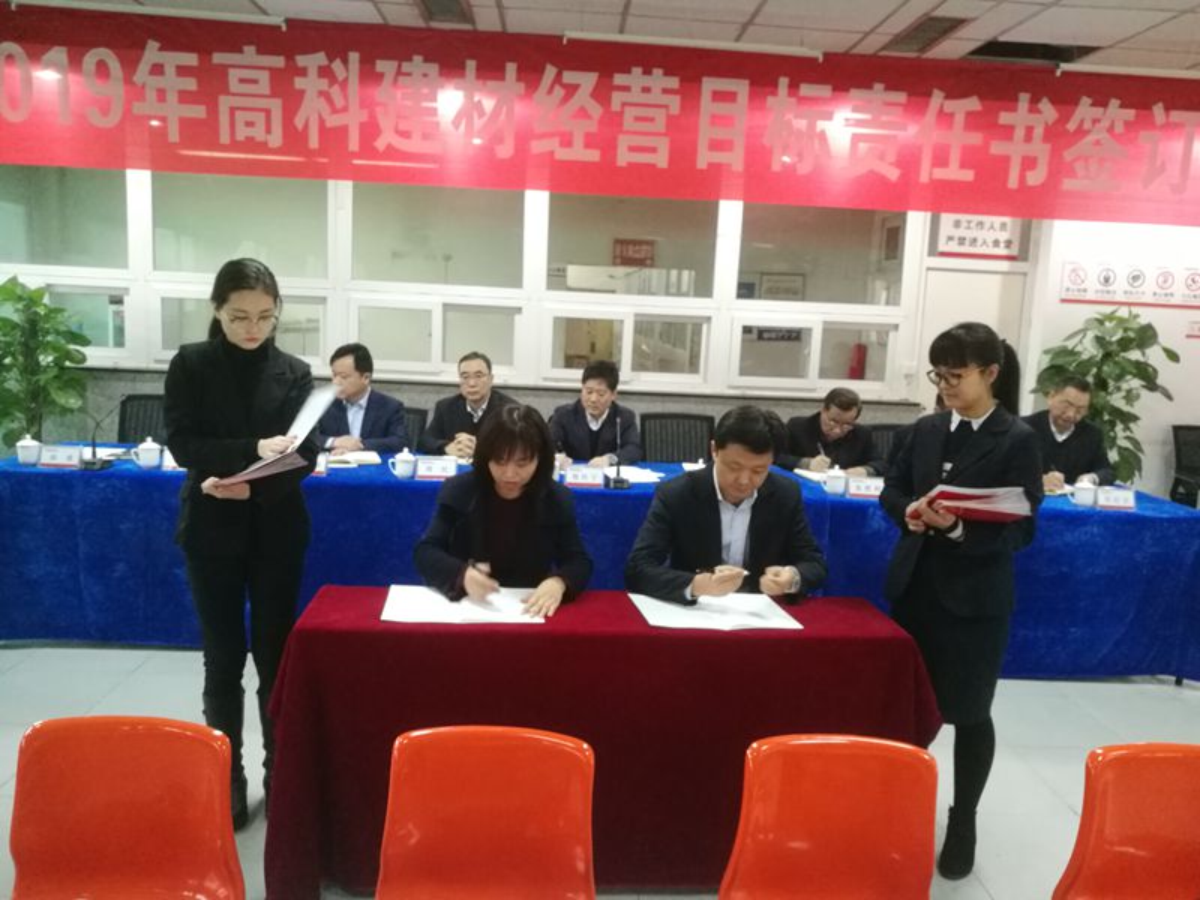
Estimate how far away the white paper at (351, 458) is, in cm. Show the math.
Edge pixels: (327, 461), (381, 458)
Real size parallel to the image plane ≈ 26.2 cm
Size in the image = √((381 - 327)² + (461 - 458)²) = 54 px
Focal length ≈ 940 px
Depth = focal length × real size / size in the image = 940 × 26.2 / 54 = 456.1 cm
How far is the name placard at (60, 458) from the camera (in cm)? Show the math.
Edge pixels: (39, 456), (82, 458)
Real size parallel to the image plane ≈ 19.6 cm
Size in the image = √((82 - 39)² + (458 - 456)²) = 43 px
Depth = focal length × real size / size in the image = 940 × 19.6 / 43 = 428.5 cm
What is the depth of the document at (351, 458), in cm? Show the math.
Edge pixels: (327, 461), (381, 458)
Real size parallel to the image plane ≈ 26.2 cm
Size in the image = √((381 - 327)² + (461 - 458)²) = 54 px
Depth = focal length × real size / size in the image = 940 × 26.2 / 54 = 456.1 cm
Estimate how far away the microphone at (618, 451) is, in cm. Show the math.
Edge pixels: (622, 405), (614, 488)
Real size parallel to the image plane ≈ 37.1 cm
Size in the image = √((622 - 614)² + (488 - 405)²) = 83 px
Depth = focal length × real size / size in the image = 940 × 37.1 / 83 = 420.2 cm
